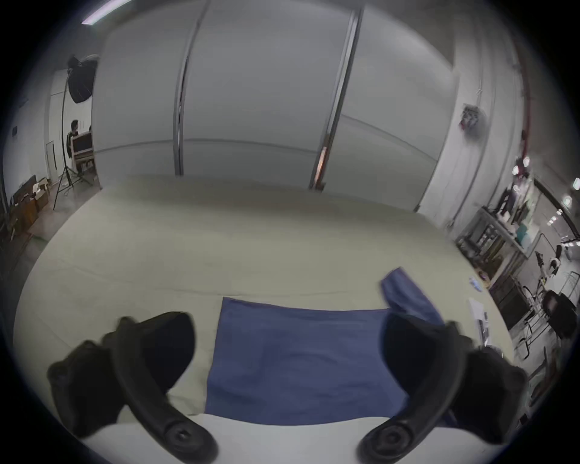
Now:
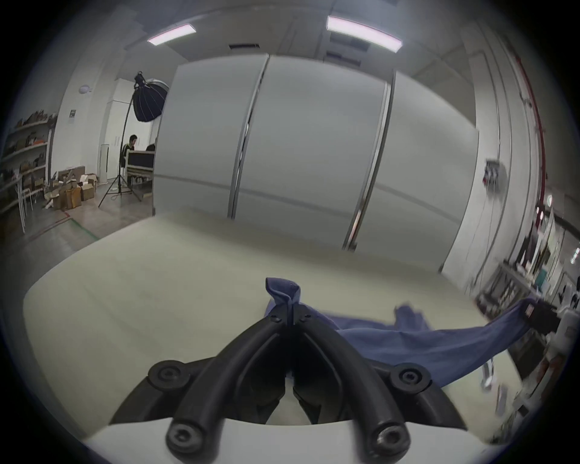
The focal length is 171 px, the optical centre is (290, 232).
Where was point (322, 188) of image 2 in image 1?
[279, 125]
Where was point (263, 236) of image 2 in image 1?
[210, 188]
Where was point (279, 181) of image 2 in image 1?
[227, 123]
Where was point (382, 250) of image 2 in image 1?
[353, 190]
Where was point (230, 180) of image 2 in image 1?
[171, 136]
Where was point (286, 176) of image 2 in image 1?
[234, 116]
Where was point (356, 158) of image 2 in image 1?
[316, 88]
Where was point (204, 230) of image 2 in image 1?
[140, 198]
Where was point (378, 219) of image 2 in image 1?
[346, 156]
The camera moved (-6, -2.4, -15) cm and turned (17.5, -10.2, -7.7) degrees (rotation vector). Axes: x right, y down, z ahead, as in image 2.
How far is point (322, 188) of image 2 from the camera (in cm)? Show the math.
Match in image 1: (279, 125)
Lens distortion: too large to triangulate
Estimated depth ~ 126.1 cm
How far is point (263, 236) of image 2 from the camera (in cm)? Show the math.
Match in image 1: (210, 188)
Lens distortion: too large to triangulate
Estimated depth ~ 90.2 cm
